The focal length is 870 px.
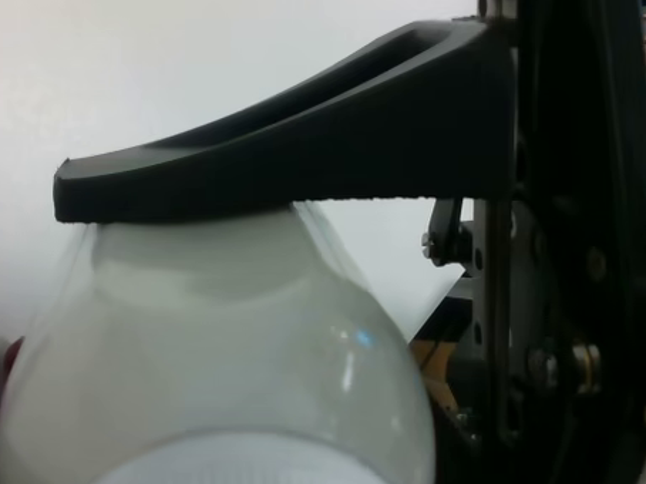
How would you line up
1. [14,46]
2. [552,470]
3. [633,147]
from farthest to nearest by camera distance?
[14,46] > [552,470] > [633,147]

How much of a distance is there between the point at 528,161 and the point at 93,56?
0.875 ft

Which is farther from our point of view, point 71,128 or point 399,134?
point 71,128

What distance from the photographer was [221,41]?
0.421m

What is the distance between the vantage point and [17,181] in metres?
0.340

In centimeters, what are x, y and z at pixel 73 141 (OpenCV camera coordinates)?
(-10.4, -4.2, 35.9)

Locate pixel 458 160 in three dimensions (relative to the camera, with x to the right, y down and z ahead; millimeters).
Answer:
(21, -13, 136)

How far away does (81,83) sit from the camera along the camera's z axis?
1.187ft

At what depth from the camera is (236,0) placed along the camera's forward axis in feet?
1.408

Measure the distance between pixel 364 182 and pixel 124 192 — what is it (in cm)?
3.8

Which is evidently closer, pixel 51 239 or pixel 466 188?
pixel 466 188

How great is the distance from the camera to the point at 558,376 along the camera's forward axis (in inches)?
5.62

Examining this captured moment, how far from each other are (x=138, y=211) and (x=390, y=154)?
0.040 metres

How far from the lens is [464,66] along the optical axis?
0.437 ft

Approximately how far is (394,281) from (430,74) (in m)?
0.414

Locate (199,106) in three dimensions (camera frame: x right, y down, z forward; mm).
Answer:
(-58, -65, 412)

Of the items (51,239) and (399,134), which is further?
(51,239)

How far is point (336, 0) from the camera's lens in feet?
1.601

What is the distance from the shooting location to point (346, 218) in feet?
1.644

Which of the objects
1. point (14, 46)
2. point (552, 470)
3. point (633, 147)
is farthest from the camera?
point (14, 46)

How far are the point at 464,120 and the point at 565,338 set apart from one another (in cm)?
4.0

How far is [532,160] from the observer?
14.2 cm

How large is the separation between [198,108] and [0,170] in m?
0.107
